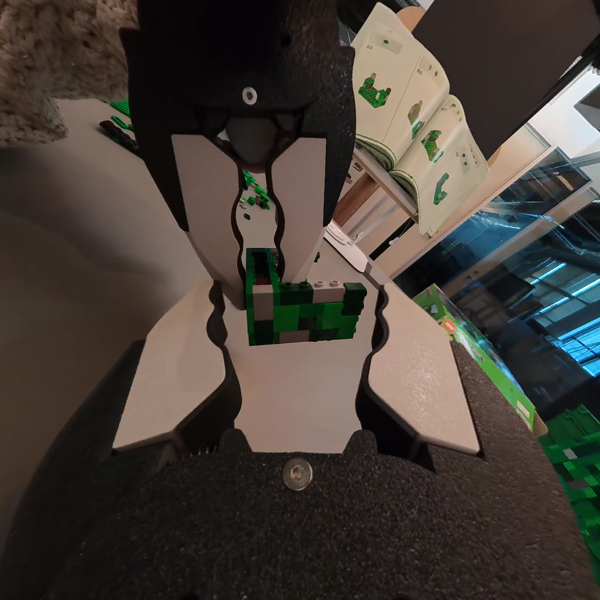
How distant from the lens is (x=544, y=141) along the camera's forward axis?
113.17 inches

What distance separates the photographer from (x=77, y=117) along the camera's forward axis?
9.59 inches

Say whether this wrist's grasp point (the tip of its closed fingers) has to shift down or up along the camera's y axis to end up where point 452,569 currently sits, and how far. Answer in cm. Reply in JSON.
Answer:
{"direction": "down", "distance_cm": 5.1}

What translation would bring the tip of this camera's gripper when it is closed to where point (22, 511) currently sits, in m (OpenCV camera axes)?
(-0.093, 0.080, -0.059)

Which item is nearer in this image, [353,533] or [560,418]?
[353,533]

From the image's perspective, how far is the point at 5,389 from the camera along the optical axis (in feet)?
0.326

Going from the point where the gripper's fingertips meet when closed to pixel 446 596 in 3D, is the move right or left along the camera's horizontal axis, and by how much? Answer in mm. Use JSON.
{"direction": "right", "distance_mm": 21}

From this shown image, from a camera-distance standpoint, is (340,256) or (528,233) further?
(528,233)

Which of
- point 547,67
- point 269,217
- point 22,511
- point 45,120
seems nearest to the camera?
point 22,511

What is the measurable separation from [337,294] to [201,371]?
0.075 meters

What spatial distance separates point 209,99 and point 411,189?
0.492m

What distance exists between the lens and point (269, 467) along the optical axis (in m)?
0.050

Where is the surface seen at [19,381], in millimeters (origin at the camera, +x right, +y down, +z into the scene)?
(-115, 34, 103)

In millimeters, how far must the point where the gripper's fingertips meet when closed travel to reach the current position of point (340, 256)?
406

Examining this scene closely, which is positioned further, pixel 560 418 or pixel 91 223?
pixel 560 418

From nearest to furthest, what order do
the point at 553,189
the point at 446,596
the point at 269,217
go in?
the point at 446,596, the point at 269,217, the point at 553,189

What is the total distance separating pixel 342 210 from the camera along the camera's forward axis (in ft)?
8.467

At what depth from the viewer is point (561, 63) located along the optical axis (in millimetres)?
484

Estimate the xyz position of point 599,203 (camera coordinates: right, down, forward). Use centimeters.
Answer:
(316.4, -102.3, 266.2)

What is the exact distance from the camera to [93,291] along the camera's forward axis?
0.483 feet

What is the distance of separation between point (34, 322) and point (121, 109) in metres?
0.320

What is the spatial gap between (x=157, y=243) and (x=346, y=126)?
0.168m

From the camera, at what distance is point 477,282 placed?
3.773m

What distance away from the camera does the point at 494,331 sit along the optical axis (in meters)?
3.685

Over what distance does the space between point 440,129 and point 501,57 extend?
168mm

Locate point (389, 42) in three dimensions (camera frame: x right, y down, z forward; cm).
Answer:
(15.0, -43.1, 42.2)

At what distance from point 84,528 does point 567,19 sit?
863 mm
